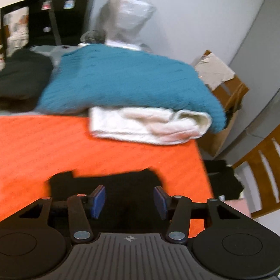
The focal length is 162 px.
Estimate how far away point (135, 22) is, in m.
0.45
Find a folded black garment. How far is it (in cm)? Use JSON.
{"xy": [22, 79], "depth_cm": 30.1}
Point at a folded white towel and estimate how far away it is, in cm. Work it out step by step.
Position in the image: (149, 125)
Edges: (149, 144), (150, 108)
Span in the image = √((150 − 149)² + (144 − 108)²) = 36 px
Actual span ≈ 8.1 cm
Depth = focal length × actual span ÷ span in the image = 162 × 8.1 ÷ 36 = 36.5 cm
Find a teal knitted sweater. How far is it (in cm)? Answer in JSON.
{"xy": [123, 79], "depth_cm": 32.6}
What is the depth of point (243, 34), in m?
0.73
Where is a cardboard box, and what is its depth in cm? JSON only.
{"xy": [224, 86], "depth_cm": 76.3}
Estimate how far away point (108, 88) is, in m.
0.32
